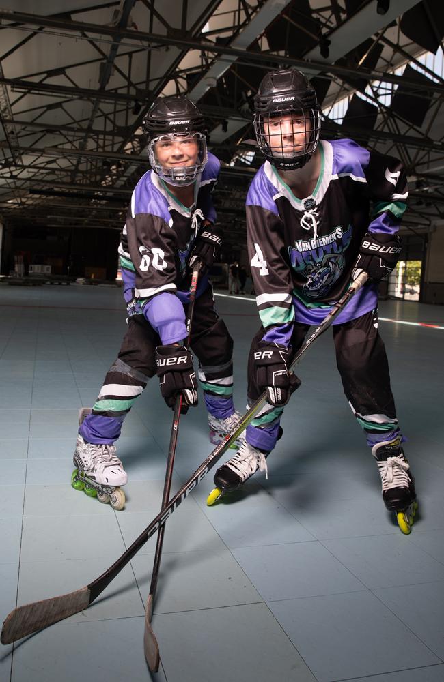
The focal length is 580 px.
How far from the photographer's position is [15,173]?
21.7 meters

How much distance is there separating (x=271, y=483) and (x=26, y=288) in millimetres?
19314

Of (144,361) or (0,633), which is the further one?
(144,361)

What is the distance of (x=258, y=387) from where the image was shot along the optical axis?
2.33 metres

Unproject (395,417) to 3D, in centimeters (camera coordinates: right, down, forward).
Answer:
(72, 31, 239)

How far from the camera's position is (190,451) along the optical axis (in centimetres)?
307

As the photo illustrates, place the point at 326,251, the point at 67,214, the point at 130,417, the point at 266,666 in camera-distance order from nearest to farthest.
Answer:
the point at 266,666 → the point at 326,251 → the point at 130,417 → the point at 67,214

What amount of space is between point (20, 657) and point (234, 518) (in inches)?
40.1

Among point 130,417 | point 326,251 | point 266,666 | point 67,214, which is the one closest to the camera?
point 266,666

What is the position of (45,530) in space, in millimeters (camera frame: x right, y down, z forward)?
(-648, 696, 2121)

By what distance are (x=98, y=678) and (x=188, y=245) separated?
5.65 ft

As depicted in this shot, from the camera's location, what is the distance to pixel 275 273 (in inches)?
89.4

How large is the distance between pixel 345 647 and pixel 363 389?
106 cm

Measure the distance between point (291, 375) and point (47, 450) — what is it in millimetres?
1503

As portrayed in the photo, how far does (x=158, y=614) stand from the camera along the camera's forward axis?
162cm

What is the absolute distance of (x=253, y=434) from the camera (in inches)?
102

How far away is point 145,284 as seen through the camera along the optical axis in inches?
90.0

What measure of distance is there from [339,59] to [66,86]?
531 cm

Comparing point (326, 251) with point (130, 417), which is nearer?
point (326, 251)

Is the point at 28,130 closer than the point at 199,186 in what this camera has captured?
No

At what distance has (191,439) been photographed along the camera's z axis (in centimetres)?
329

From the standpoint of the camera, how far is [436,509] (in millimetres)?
2447

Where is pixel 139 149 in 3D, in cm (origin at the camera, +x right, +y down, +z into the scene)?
(-238, -556, 1672)
